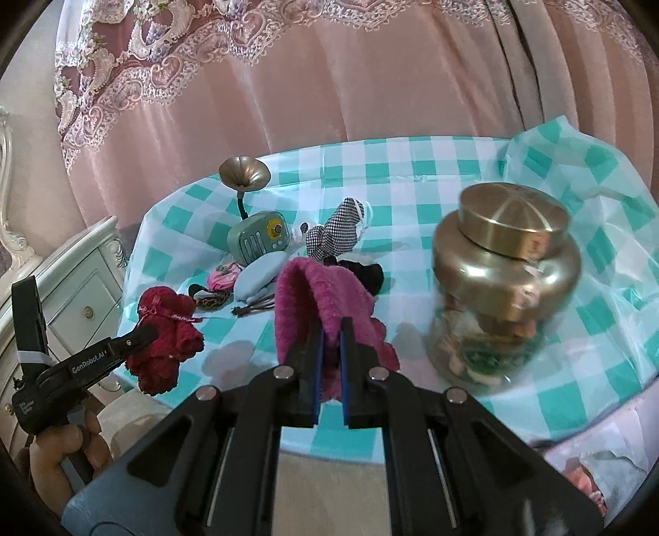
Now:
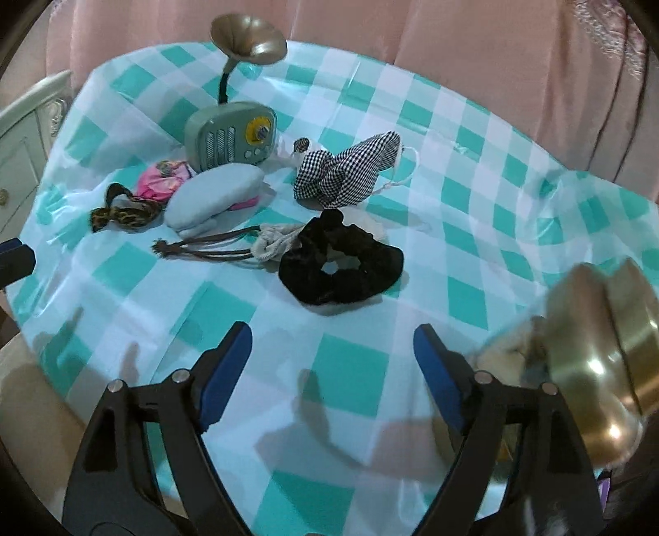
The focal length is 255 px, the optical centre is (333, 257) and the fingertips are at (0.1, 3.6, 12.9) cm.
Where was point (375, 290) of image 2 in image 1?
[370, 293]
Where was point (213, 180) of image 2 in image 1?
[258, 266]
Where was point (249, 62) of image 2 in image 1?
[250, 190]
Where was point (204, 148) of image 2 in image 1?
[245, 250]
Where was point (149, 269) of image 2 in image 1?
[231, 326]
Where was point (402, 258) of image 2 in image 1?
[381, 269]
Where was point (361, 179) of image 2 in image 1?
[343, 233]
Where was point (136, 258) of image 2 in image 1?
[221, 323]
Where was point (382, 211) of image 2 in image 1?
[373, 249]
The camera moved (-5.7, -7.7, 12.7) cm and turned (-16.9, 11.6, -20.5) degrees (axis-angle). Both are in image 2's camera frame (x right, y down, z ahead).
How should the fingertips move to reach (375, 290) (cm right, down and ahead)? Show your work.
Same point in image 1: (370, 293)
Lens distortion: small
With the camera's turn undone = (370, 293) rotated by (16.9, -11.6, 20.5) degrees = (317, 220)
Parallax in y = 220 - 290 = -70 px
Pixels from centre = 220 - 257 = -37 px
Depth = (focal length × move down - pixels from centre × move ahead) / parallax = (255 × (-7.7) - (-37) × 12.7) / (-70) = (-1963.5 - (-469.9)) / (-70) = -1493.6 / (-70) = 21.3 cm
Right of the camera = (x - centre x) × depth / focal length = (375 - 333) × 21.3 / 255 = 3.5 cm
Down from the camera = (y - centre y) × depth / focal length = (290 - 257) × 21.3 / 255 = 2.8 cm
Offset = (right, down, depth) - fingertips = (3.5, 2.8, 21.3) - (0.1, 3.6, 12.9) = (3.4, -0.8, 8.4) cm
Between the fingers? no
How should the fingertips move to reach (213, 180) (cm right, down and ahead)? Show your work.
Same point in image 1: (258, 266)
Lens distortion: too large to triangulate
Depth ≈ 24.0 cm
Right of the camera ≈ -12.7 cm
Down from the camera ≈ -8.2 cm
Offset = (right, down, depth) - fingertips = (-12.7, -8.2, 24.0) - (0.1, 3.6, 12.9) = (-12.8, -11.8, 11.1) cm
Between the fingers? no
